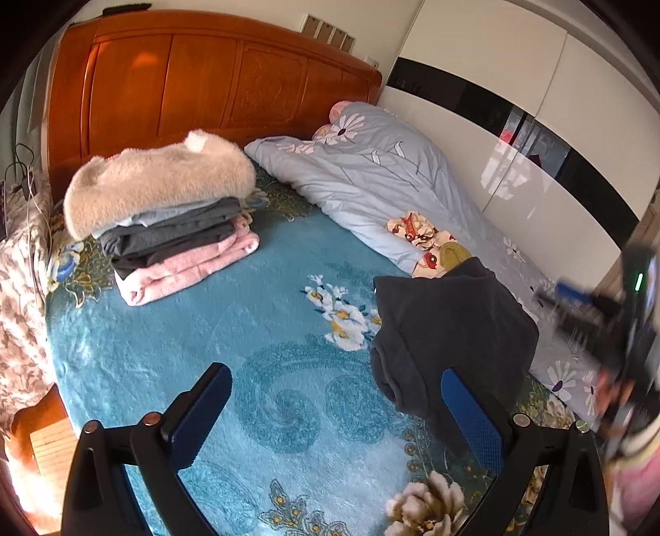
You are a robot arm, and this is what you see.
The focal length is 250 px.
Input: Compute the depth of the spot at (271, 215) in camera coordinates. Give it in cm. Leave out the unit.
Output: 68.4
Input: Depth-wise, which is further back, the spot at (354, 110) or the spot at (238, 118)?
Output: spot at (354, 110)
Input: how far away is the spot at (298, 429) from the camera in this shot
Give it in cm. Leave out the unit.
Output: 29.9
Input: So how far away from us is the spot at (318, 430) in this picture, in cm? Leave out the unit.
Output: 30.7
Input: I need the actual distance from the spot at (238, 118) to the spot at (162, 257), not the on-screen one. Give it in cm. Leave out the unit.
Output: 84.5
Input: how far away is the spot at (485, 172) from the camera in this shot
Give it in cm. Leave out the unit.
Output: 144.1
Input: Give the depth of the spot at (162, 257) relative to the camera. Give it in cm. Leave out the unit.
Output: 36.2
